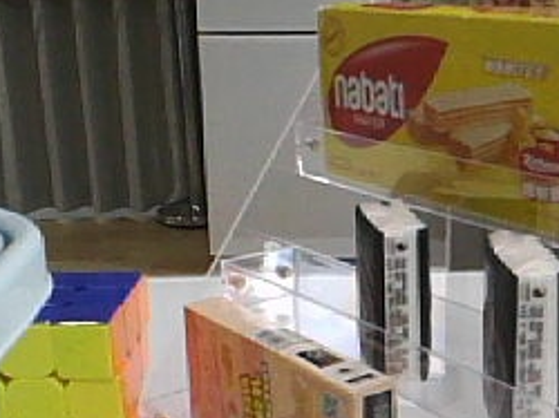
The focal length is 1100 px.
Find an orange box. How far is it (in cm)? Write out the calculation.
Position in the image: (499, 115)
Edge pixels: (485, 218), (493, 10)
Size in the image = √((493 - 485)² + (218 - 10)²) = 208 px
Real size ≈ 9.2 cm
Depth = focal length · real size / size in the image = 1100 · 9.2 / 208 = 48.7 cm
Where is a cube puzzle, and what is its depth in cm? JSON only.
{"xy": [68, 387], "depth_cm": 56.0}
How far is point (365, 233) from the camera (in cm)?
50.2
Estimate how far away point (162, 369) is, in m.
0.715
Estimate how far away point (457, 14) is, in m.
0.495
